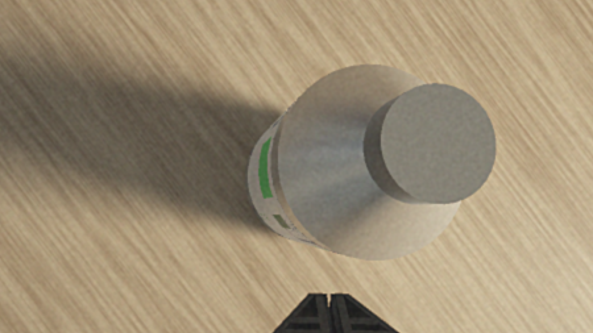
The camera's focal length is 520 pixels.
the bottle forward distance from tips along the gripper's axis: 31 mm
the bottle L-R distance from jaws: 8 mm right
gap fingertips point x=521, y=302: 202 mm
